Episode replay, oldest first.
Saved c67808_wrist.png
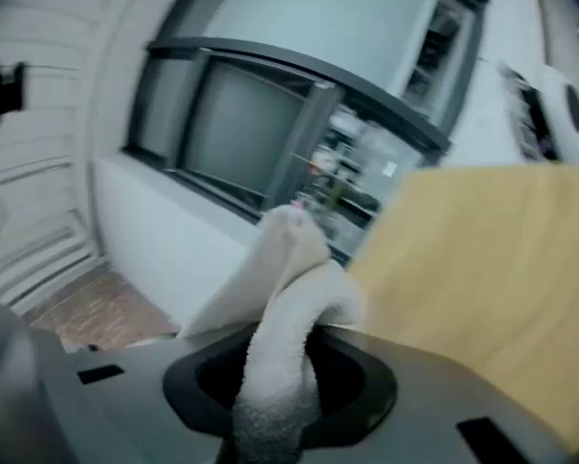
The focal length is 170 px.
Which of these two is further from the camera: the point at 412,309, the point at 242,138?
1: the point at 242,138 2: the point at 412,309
1
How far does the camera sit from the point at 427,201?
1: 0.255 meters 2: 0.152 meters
1
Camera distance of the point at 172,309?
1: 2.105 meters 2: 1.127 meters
2
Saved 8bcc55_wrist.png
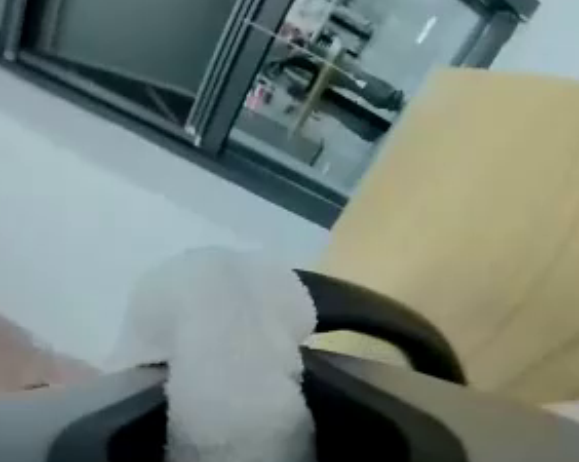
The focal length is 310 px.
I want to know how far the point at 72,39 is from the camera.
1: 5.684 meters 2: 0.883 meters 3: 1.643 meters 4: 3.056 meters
2
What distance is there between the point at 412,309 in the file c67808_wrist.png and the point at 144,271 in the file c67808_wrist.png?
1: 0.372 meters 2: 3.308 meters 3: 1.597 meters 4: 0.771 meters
3
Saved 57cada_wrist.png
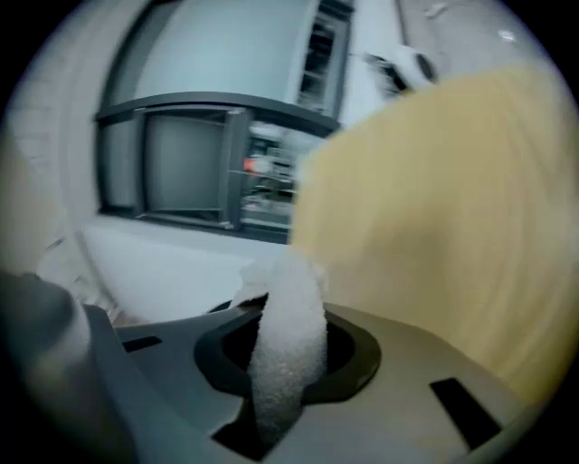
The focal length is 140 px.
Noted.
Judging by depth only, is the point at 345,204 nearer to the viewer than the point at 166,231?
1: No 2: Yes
2
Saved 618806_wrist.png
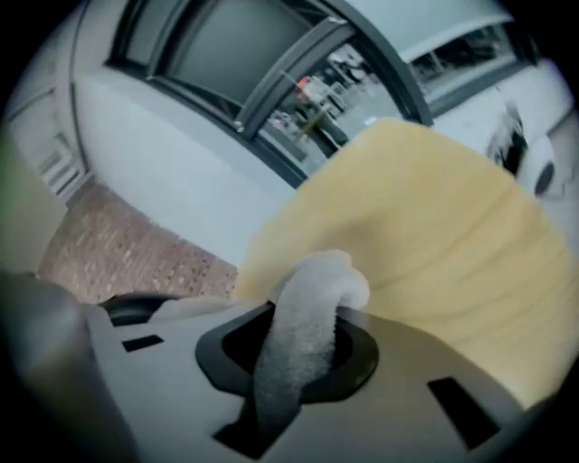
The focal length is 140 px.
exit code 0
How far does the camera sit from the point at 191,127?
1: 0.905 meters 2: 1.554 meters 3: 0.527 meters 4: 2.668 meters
3
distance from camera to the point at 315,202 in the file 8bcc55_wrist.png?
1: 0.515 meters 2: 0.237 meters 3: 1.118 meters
3
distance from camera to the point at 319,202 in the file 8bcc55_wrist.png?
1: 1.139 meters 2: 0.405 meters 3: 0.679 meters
1
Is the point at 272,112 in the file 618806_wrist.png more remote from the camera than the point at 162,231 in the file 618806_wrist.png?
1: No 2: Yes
1
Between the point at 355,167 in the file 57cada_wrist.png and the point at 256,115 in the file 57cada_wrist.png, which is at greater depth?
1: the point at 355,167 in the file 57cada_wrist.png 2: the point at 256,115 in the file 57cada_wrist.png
2
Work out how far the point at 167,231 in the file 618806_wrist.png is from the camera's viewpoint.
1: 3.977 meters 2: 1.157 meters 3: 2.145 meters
2
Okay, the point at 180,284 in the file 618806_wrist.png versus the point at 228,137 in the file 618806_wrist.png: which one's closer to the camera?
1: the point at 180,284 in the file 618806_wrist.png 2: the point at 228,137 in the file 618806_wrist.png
2
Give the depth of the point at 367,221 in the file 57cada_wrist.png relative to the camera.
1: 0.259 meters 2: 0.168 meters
2
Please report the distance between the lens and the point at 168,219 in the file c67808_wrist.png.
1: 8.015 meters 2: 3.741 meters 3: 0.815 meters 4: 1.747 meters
3
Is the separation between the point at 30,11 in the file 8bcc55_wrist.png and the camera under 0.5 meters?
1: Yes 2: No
2
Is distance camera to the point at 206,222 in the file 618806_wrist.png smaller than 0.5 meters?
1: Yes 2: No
2
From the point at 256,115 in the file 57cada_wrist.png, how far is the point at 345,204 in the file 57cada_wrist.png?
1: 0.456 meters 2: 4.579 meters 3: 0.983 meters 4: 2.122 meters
3
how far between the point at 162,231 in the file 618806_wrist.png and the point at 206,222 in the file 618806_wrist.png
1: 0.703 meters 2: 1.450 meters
1
